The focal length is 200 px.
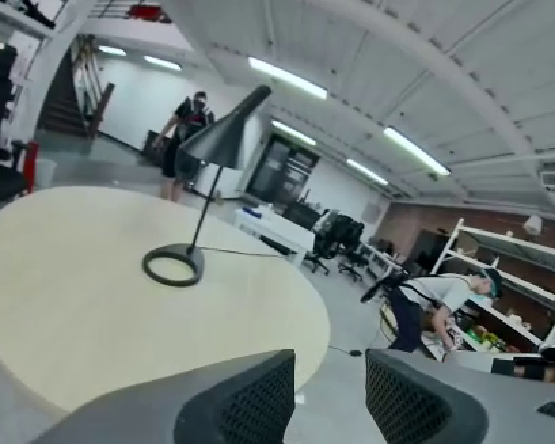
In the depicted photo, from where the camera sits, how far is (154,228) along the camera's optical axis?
2.102ft

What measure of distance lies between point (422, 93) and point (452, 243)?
2231 millimetres

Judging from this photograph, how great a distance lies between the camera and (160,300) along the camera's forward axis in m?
0.36

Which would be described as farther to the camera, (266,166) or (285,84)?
(266,166)

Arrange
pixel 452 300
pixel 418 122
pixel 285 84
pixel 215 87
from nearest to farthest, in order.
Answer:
1. pixel 452 300
2. pixel 418 122
3. pixel 285 84
4. pixel 215 87

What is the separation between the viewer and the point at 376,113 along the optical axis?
3.01 m

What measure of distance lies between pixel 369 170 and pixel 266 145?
8.791 feet

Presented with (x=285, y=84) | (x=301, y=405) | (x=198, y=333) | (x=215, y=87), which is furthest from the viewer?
(x=215, y=87)

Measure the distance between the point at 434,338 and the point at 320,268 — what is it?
7.595ft

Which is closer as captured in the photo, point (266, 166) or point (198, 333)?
point (198, 333)

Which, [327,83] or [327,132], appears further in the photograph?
[327,132]

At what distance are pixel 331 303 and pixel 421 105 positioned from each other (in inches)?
112.89

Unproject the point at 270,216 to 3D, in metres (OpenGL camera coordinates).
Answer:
(-0.056, 0.045, -1.684)

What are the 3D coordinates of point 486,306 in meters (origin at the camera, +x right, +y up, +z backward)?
(2.258, -0.882, -1.395)

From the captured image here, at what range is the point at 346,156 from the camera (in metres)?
4.69

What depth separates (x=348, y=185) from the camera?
4720 mm

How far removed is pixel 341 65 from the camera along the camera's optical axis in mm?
2413

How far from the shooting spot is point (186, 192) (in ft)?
15.65

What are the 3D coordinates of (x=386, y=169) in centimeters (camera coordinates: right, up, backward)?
(257.3, 137.3, -453.6)

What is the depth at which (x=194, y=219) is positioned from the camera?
3.027ft

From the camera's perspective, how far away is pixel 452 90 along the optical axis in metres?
1.53

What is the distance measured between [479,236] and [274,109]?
5.19 metres

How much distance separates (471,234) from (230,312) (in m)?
3.43
